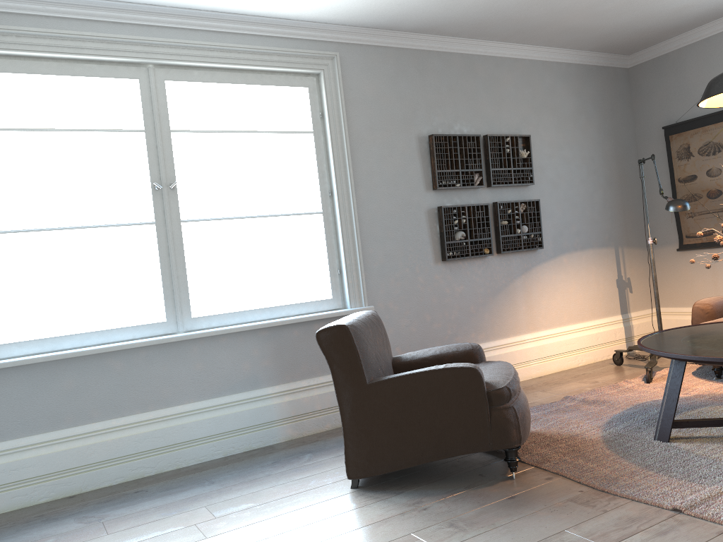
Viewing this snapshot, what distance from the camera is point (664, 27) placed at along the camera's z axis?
517cm

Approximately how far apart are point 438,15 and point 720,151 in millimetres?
2737

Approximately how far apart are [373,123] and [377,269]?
1.06 metres

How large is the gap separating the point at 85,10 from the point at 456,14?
241 centimetres

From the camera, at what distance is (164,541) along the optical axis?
2617 mm

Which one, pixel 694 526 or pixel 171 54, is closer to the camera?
pixel 694 526

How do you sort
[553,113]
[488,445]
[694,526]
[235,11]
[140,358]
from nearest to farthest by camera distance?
[694,526] < [488,445] < [140,358] < [235,11] < [553,113]

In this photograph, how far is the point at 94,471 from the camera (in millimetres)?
3449

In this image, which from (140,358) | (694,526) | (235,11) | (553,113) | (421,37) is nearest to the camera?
(694,526)

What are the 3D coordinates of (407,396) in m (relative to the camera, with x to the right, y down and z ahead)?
(0.21, 0.60, 2.89)

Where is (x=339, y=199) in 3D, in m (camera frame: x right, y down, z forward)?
(-0.15, -0.47, 4.33)

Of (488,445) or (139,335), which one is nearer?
(488,445)

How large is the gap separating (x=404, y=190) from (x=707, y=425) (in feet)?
8.09

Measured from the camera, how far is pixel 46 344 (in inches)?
136

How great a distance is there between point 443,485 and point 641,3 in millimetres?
3786

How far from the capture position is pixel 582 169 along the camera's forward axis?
5575 millimetres

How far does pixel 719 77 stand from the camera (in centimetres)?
299

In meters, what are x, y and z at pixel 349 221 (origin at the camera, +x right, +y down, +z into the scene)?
(-0.08, -0.31, 4.36)

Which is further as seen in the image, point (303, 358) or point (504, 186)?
point (504, 186)

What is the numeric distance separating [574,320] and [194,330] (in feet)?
10.7

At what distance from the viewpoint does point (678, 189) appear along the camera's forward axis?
561cm

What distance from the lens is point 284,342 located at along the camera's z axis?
13.4ft

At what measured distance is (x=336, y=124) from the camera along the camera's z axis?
4.35 m
